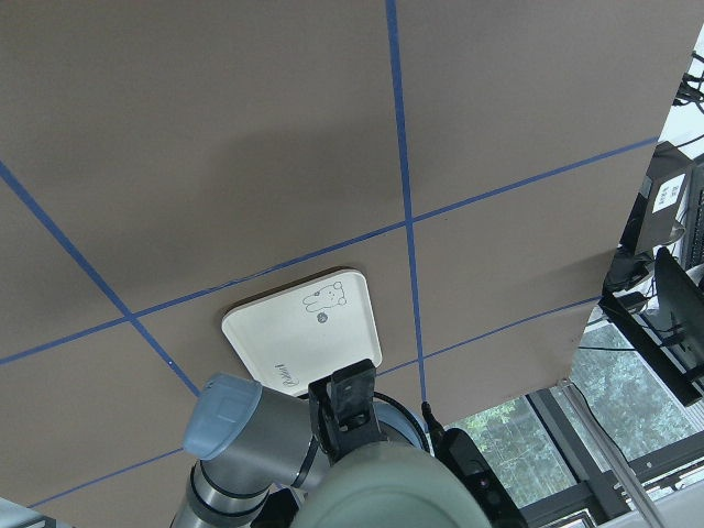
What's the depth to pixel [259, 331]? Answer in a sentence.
Seen from the camera, pixel [259, 331] lies at a depth of 786 mm.

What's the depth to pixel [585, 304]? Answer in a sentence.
Seen from the camera, pixel [585, 304] lies at a depth of 1066 mm.

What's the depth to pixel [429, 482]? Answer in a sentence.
Seen from the camera, pixel [429, 482] lies at a depth of 328 mm.

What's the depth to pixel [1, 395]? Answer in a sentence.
Seen from the camera, pixel [1, 395] lies at a depth of 711 mm.

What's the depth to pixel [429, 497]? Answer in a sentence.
Seen from the camera, pixel [429, 497] lies at a depth of 320 mm.

